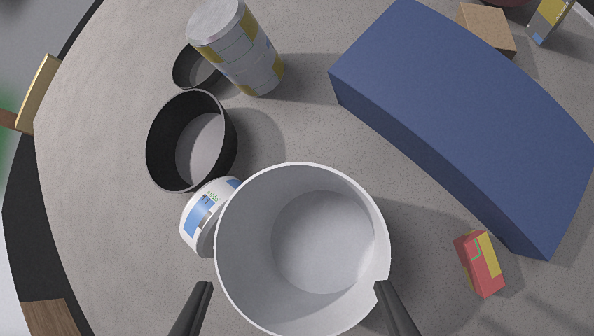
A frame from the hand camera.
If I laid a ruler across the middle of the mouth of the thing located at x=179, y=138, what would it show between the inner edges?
0.121 m
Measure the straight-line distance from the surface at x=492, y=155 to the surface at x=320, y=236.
0.179 m
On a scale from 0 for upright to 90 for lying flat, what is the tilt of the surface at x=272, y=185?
4°
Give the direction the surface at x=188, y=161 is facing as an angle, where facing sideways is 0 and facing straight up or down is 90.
90°
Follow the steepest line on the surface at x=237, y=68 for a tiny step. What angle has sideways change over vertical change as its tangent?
0°
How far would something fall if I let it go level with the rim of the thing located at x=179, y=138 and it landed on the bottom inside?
0.047 m
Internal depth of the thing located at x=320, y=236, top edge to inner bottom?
0.093 m
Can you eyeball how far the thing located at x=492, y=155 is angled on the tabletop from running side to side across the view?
43°
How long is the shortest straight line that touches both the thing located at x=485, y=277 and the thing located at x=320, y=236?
0.073 m
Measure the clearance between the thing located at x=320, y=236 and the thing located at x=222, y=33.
0.120 m
